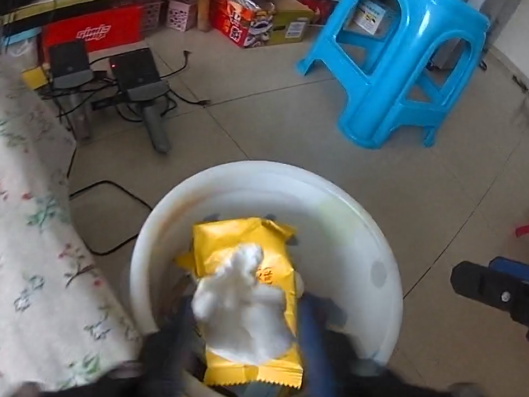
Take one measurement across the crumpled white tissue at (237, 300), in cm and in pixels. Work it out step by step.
Real size ≈ 4.4 cm
Endpoints: (223, 264), (262, 363)
Apparent size = √((262 - 223)² + (363 - 264)²) = 106 px
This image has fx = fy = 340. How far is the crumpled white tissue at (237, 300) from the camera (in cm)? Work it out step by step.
Depth = focal length · real size / apparent size = 340 · 4.4 / 106 = 14.1 cm
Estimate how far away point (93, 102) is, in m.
0.599
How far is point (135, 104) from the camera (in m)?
0.682
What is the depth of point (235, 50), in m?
0.920
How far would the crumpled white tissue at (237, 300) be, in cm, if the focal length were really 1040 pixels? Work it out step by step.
Depth = focal length · real size / apparent size = 1040 · 4.4 / 106 = 43.2 cm
